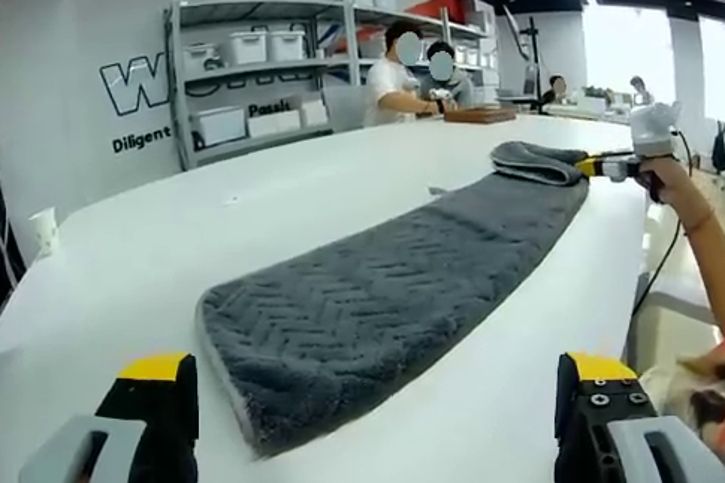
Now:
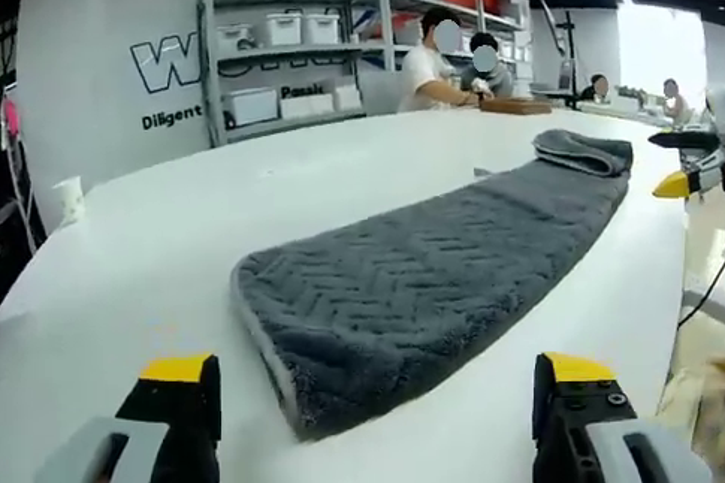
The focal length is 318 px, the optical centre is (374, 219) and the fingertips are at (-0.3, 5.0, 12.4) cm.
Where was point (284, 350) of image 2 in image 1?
[239, 379]
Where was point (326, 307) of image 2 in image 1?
[279, 336]
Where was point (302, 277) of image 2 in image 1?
[258, 308]
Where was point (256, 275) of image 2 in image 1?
[217, 309]
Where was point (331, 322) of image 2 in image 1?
[281, 351]
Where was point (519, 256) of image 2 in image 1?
[462, 279]
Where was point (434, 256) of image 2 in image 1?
[379, 284]
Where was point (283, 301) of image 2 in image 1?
[241, 333]
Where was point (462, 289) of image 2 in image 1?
[401, 316]
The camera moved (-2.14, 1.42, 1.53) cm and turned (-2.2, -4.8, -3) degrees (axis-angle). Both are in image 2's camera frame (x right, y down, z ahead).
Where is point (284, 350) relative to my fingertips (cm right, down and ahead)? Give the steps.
In image 1: (239, 379)
Lens distortion: too large to triangulate
Depth by eye ~ 13.4 cm
Right of the camera ~ -4.1 cm
Down from the camera ~ 6.1 cm
From the fingertips = (right, down, depth) - fingertips = (-4.1, 6.1, 13.4) - (-0.3, 5.0, 12.4) = (-3.8, 1.1, 1.0) cm
Is that point where the fingertips would close? maybe
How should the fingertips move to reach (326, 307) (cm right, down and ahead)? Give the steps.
In image 1: (279, 336)
Lens distortion: too large to triangulate
Depth by eye ~ 18.0 cm
Right of the camera ~ -2.8 cm
Down from the camera ~ 5.2 cm
From the fingertips = (right, down, depth) - fingertips = (-2.8, 5.2, 18.0) - (-0.3, 5.0, 12.4) = (-2.5, 0.2, 5.6) cm
Is that point where the fingertips would close? no
